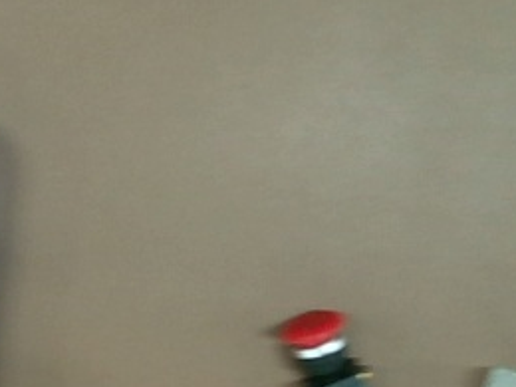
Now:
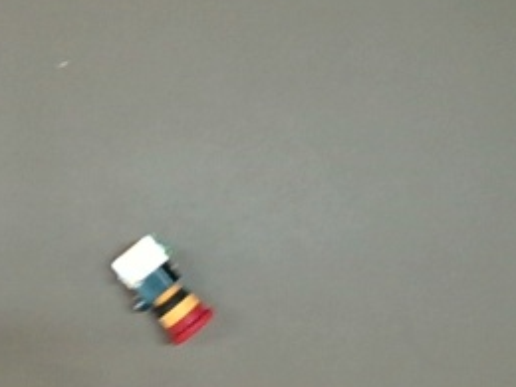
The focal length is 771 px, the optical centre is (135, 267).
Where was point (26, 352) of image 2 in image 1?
[465, 241]
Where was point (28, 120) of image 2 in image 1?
out of view
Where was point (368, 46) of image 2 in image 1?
out of view
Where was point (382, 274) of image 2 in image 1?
out of view
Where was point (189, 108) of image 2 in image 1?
out of view
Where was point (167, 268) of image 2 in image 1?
out of view
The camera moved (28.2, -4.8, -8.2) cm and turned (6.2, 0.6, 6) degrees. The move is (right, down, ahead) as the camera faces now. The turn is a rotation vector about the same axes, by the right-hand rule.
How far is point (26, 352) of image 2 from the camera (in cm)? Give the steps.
In image 1: (465, 241)
Lens distortion: small
Without the rotation = (465, 241) rotated by (-6.2, -0.6, -6) degrees = (455, 290)
Parallax in x = 455 - 26 = 429 px
Pixels from centre = 455 - 135 = 320 px
Depth = (focal length × move right - pixels from centre × move ahead) / parallax = (771 × 28.2 - 320 × (-8.2)) / 429 = (21742.2 - (-2624)) / 429 = 24366.2 / 429 = 56.8 cm
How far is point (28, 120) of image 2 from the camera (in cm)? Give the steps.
In image 1: out of view, so can't triangulate
Estimated depth ≈ 56.1 cm
